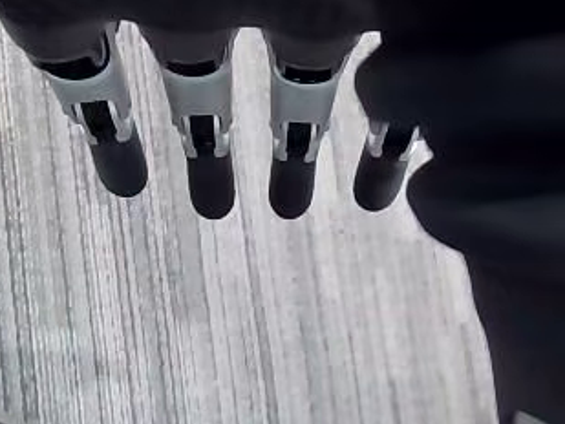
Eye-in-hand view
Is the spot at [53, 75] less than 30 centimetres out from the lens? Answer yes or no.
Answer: yes
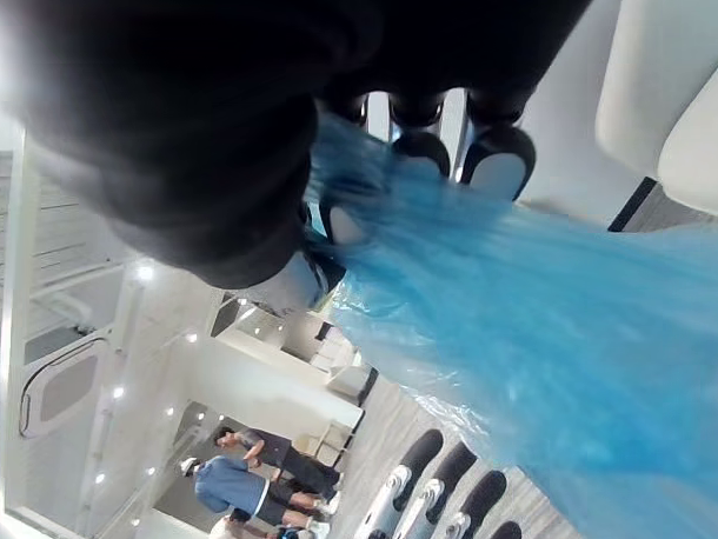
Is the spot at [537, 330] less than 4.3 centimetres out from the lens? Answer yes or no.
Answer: no
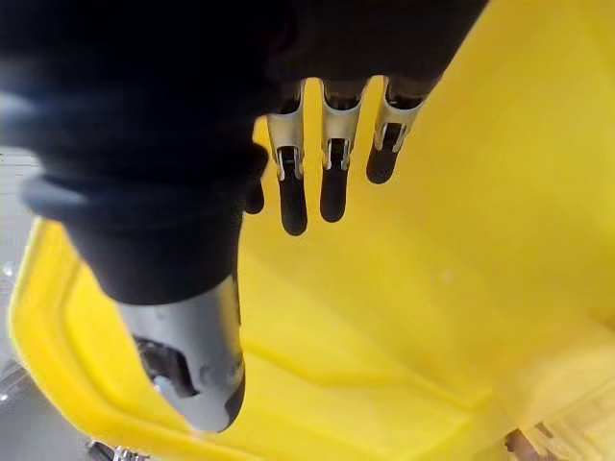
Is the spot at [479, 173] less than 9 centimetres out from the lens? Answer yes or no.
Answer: no
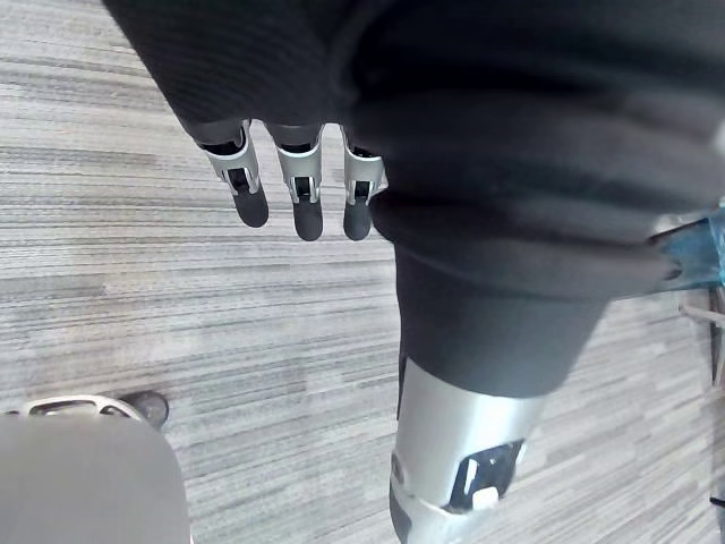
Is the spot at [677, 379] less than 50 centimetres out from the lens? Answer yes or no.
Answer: no
